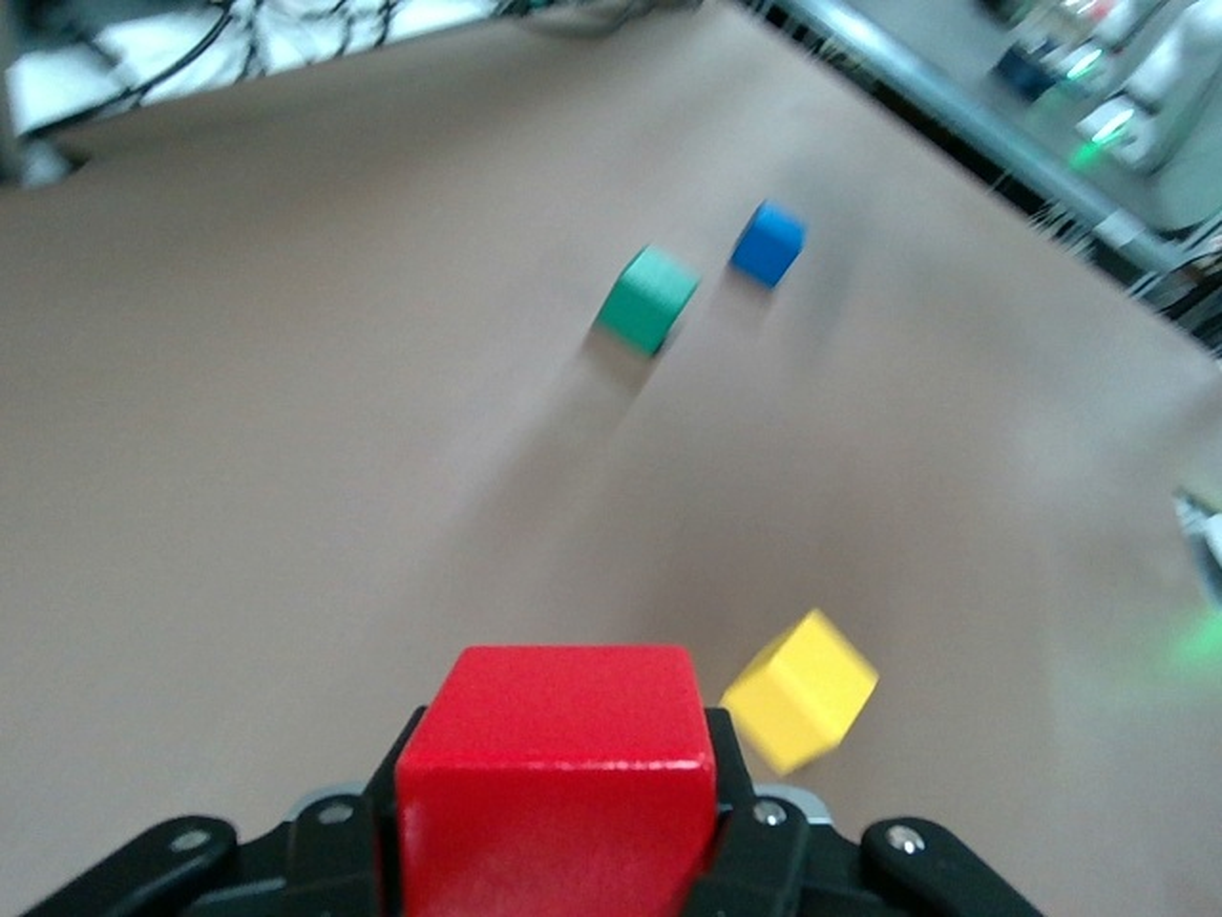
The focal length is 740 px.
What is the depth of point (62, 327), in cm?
35.8
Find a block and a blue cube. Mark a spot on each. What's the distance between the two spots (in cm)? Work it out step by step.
Block: at (558, 772), depth ~ 10.5 cm
Blue cube: at (770, 243), depth ~ 67.3 cm
Offset in the image plane ~ 28.8 cm
Depth offset = 67.3 - 10.5 = 56.8 cm
Straight-line distance = sqrt(offset in the image plane**2 + depth offset**2) = sqrt(28.8**2 + 56.8**2) = 63.7 cm
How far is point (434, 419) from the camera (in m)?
0.425
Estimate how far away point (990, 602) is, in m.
0.550
